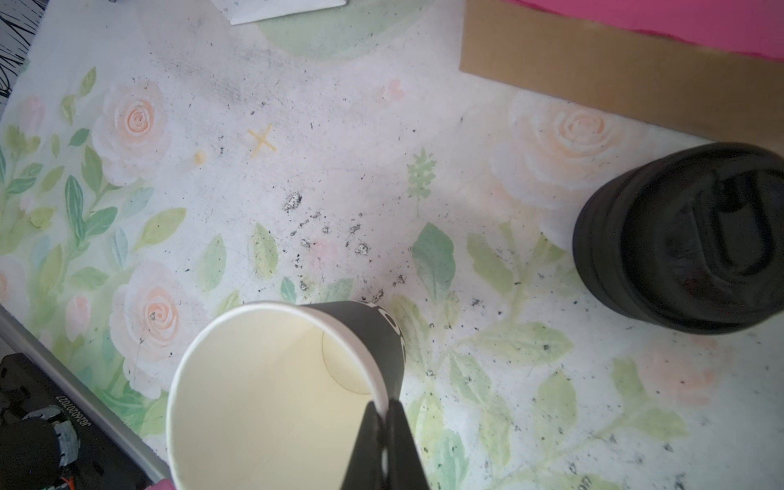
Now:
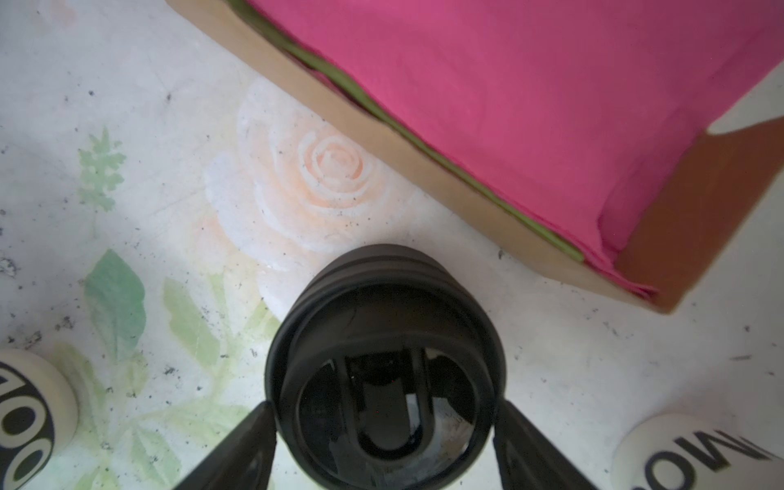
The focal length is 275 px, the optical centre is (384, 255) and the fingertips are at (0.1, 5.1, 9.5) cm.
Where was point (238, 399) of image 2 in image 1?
[533, 316]
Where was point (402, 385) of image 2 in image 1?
[750, 206]
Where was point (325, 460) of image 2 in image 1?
[704, 292]
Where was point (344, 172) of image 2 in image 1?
[591, 130]
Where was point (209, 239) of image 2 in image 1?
[497, 200]
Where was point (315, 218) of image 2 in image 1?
[574, 167]
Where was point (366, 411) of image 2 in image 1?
[723, 239]
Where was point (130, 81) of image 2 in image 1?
[437, 117]
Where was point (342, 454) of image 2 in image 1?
[722, 279]
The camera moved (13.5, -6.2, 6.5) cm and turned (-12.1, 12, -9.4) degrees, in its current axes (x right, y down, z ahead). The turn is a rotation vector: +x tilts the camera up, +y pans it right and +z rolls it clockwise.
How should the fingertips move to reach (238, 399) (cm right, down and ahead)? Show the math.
Same point in image 1: (533, 316)
Lens distortion: small
With the camera's turn undone = (533, 316) rotated by (12.1, -12, 9.4) degrees = (456, 271)
Disparity in x = 456 - 238 = 218 px
Pixels from centre = 456 - 384 = 72 px
Depth = (focal length · move right - pixels from centre · move ahead) / disparity = (275 · 13.5 - 72 · 6.5) / 218 = (3712.5 - 468) / 218 = 3244.5 / 218 = 14.9 cm
Right of the camera ≈ -7.9 cm
Down from the camera ≈ 7.2 cm
From the fingertips = (right, down, depth) - fingertips = (-7.9, 7.2, 14.9) - (0.1, 5.1, 9.5) = (-8.0, 2.1, 5.4) cm
If I closed now, would that point be between the fingertips? no
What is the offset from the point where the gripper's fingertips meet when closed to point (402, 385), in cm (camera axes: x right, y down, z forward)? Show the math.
Same point in image 1: (750, 206)
Lens distortion: small
With the camera's turn undone = (750, 206) rotated by (12.1, -12, 9.4) degrees = (639, 207)
Disparity in x = 639 - 402 = 237 px
Pixels from centre = 639 - 384 = 255 px
Depth = (focal length · move right - pixels from centre · move ahead) / disparity = (275 · 13.5 - 255 · 6.5) / 237 = (3712.5 - 1657.5) / 237 = 2055 / 237 = 8.7 cm
Right of the camera ≈ 0.5 cm
Down from the camera ≈ 3.8 cm
From the fingertips = (right, down, depth) - fingertips = (0.5, 3.8, 8.7) - (0.1, 5.1, 9.5) = (0.4, -1.3, -0.8) cm
If I closed now, would that point be between the fingertips? maybe
